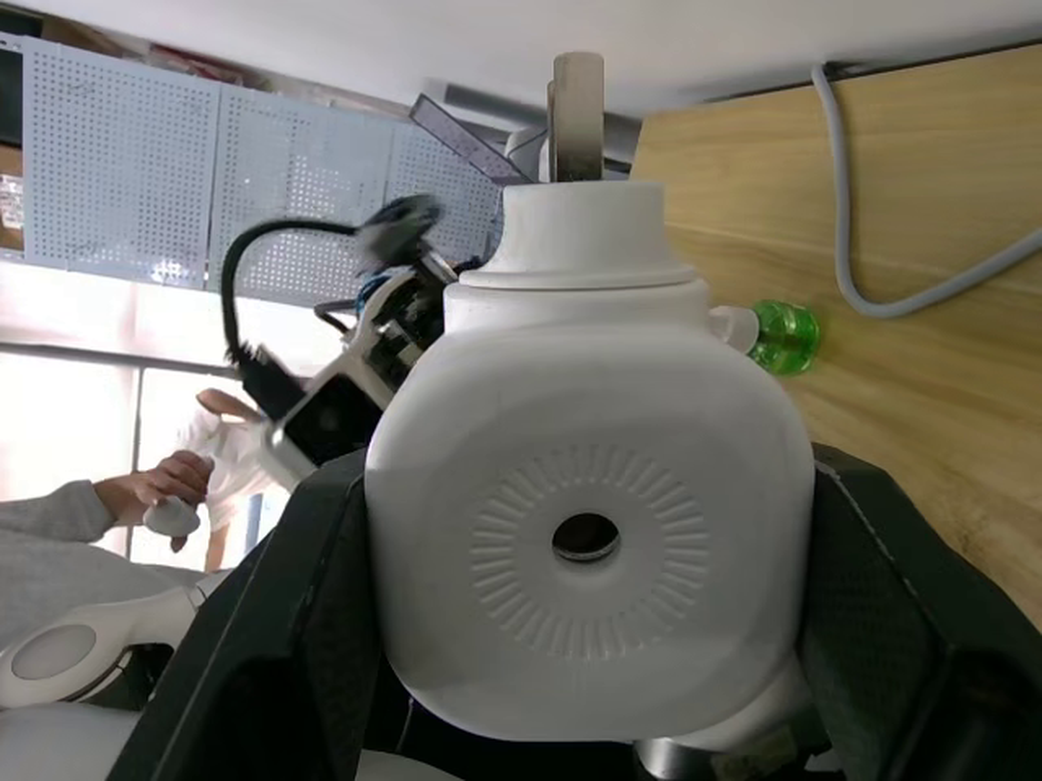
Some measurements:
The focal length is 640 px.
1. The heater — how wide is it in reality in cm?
about 5.4 centimeters
